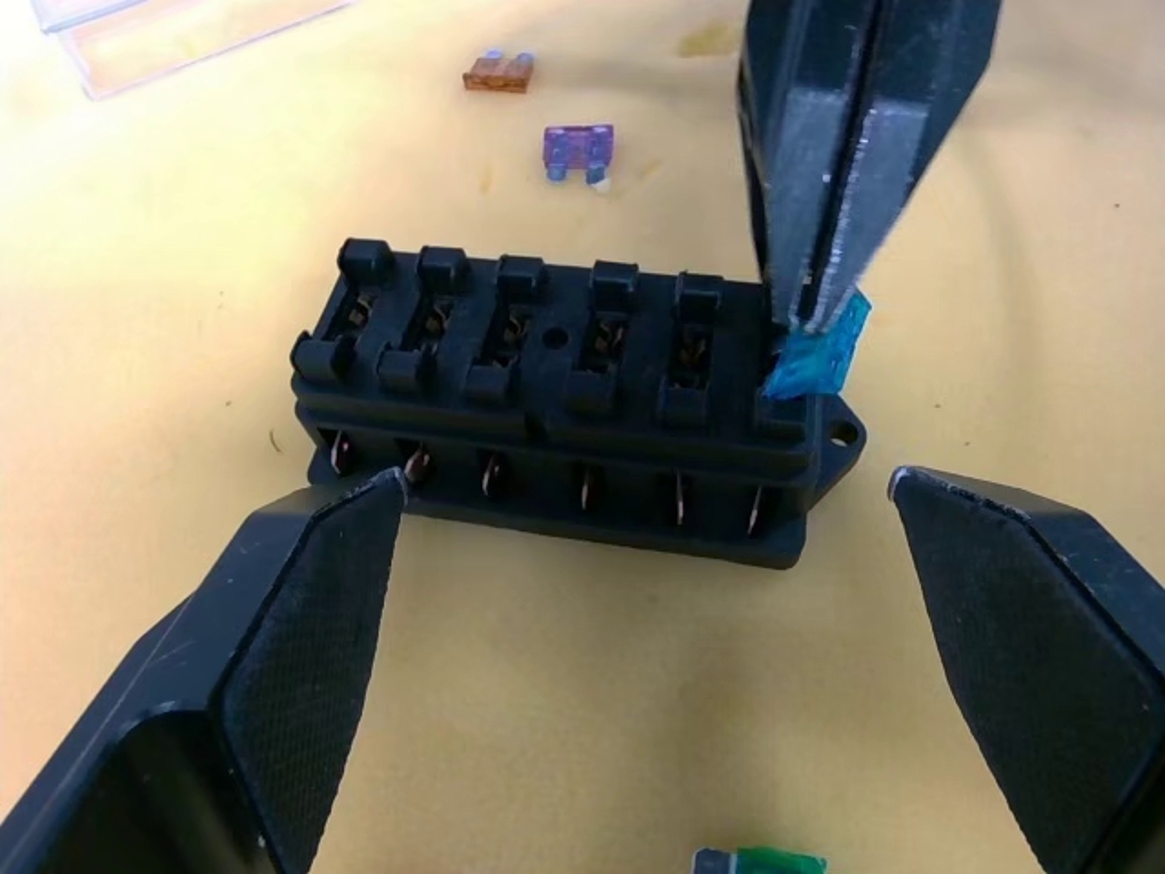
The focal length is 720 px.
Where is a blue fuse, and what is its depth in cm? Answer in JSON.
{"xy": [820, 348], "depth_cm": 10.8}
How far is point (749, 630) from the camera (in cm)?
12.9
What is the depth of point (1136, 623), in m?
0.061
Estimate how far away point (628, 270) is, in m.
0.130
